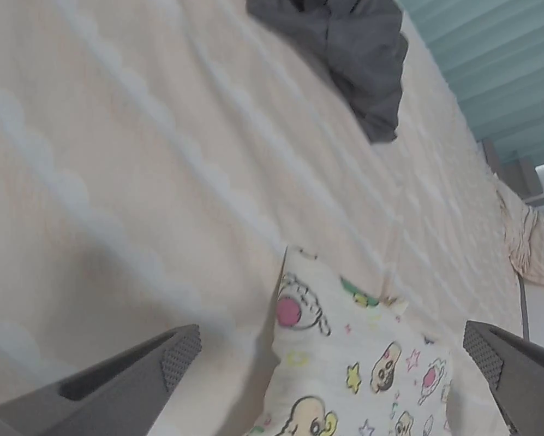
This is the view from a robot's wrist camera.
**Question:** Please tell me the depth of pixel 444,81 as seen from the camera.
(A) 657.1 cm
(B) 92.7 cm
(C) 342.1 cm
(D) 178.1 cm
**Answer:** B

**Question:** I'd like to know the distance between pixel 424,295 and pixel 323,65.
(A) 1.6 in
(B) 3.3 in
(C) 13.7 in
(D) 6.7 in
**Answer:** C

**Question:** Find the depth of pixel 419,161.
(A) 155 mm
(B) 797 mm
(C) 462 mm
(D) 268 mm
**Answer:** C

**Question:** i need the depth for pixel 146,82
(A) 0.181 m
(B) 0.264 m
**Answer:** A

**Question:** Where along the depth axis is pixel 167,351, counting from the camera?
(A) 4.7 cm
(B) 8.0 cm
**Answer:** B

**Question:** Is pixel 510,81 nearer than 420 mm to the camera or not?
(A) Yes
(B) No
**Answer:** B

